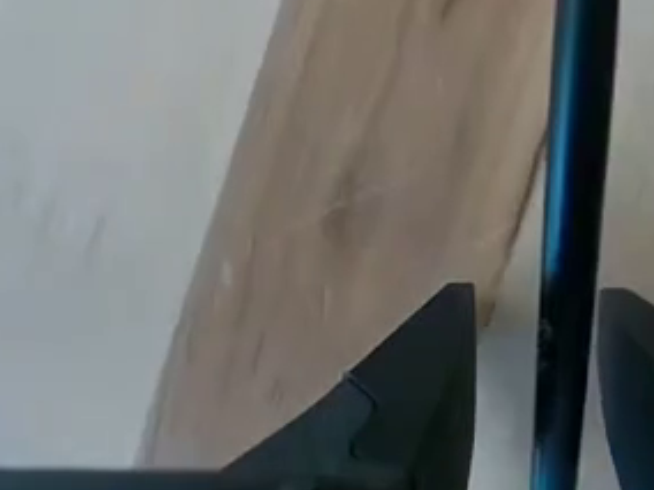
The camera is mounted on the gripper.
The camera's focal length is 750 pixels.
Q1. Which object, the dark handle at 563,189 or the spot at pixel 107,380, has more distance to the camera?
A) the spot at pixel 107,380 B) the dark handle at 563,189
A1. A) the spot at pixel 107,380

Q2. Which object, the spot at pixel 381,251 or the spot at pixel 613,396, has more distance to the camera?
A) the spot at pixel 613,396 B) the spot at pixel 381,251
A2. B) the spot at pixel 381,251

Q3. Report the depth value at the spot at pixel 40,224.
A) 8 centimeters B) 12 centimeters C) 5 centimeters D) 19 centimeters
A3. B) 12 centimeters

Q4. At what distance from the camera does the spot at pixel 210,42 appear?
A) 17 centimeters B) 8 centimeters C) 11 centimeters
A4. C) 11 centimeters

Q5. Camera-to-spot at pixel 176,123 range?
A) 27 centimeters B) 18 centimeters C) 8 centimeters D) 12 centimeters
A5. D) 12 centimeters

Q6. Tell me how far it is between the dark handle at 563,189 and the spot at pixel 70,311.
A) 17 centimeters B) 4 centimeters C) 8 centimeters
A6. C) 8 centimeters

